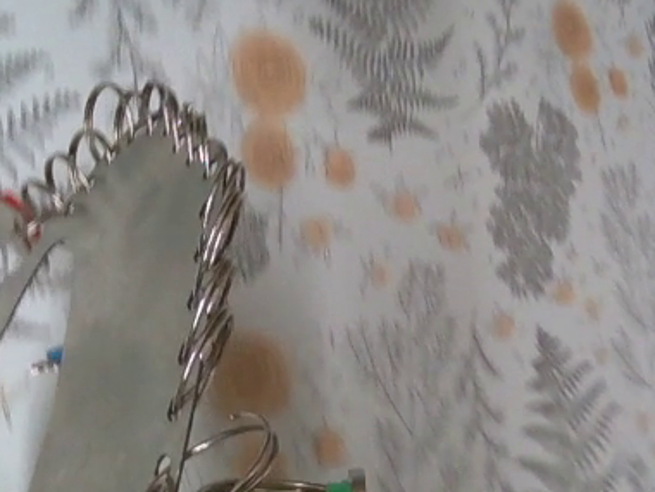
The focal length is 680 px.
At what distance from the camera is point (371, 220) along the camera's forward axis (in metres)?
0.351

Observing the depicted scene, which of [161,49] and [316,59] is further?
[316,59]

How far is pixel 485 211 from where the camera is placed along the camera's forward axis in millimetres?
395

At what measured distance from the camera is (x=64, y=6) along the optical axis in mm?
285

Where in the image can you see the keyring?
(268, 491)

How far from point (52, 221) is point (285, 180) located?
109 mm

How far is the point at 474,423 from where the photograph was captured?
14.52 inches

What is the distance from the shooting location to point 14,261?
0.261 m

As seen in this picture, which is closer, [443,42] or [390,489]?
[390,489]

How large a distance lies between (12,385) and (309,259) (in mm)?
142

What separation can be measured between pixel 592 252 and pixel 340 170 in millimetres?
197

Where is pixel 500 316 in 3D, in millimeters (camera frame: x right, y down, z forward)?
(101, 41, 389)

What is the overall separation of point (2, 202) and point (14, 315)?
44mm

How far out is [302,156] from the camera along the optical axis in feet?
1.100

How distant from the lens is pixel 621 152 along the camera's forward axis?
0.471 meters

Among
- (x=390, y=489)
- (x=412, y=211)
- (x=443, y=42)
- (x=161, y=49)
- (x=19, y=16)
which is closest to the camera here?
(x=19, y=16)

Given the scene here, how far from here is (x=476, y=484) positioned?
0.364 metres

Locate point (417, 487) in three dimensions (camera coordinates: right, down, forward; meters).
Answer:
(0.047, 0.126, 0.342)
